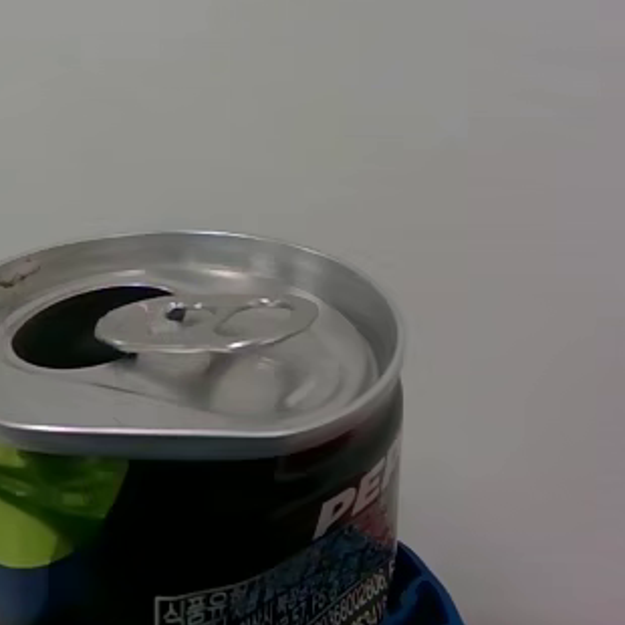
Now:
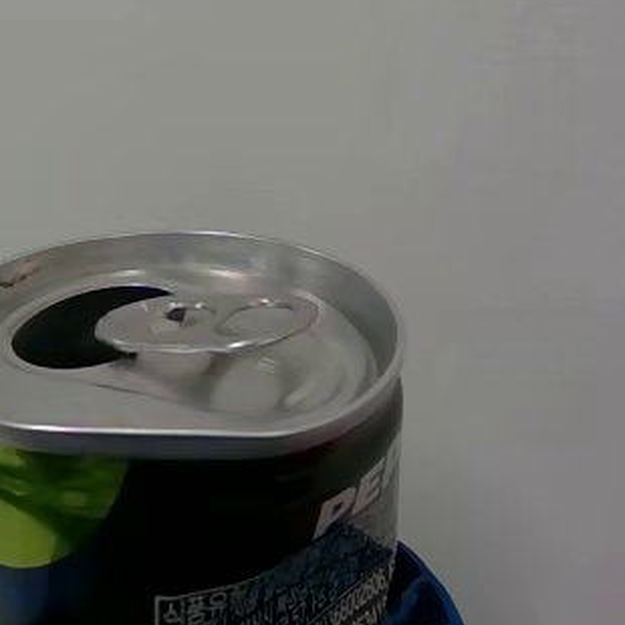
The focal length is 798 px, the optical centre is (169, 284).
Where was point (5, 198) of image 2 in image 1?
out of view
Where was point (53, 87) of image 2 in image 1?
out of view
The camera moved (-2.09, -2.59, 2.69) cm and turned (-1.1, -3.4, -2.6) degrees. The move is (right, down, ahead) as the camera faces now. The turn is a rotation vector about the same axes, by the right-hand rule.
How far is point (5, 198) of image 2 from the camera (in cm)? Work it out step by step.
Same point in image 1: out of view, so can't triangulate
Depth ≈ 24.9 cm
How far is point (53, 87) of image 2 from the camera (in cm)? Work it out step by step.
Same point in image 1: out of view, so can't triangulate
Depth ≈ 23.0 cm
